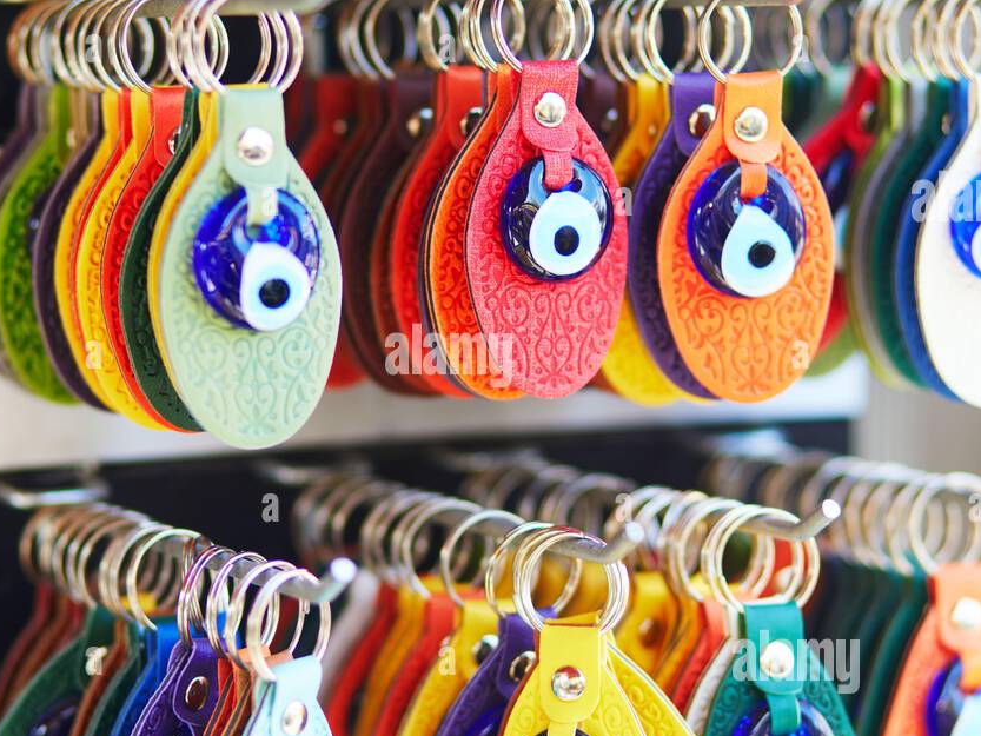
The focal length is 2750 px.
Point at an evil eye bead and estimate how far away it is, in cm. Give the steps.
Position in the image: (258, 262)
Opposite edges: (244, 192), (260, 331)
Span in the image = sqrt((260 - 244)^2 + (331 - 192)^2) = 140 px
Real span ≈ 3.8 cm
Distance = focal length * real span / span in the image = 2750 * 3.8 / 140 = 74.6 cm
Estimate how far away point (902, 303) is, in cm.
80.2
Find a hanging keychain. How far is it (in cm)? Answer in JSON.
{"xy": [245, 262], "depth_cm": 73.2}
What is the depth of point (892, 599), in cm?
85.5
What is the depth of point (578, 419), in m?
0.97
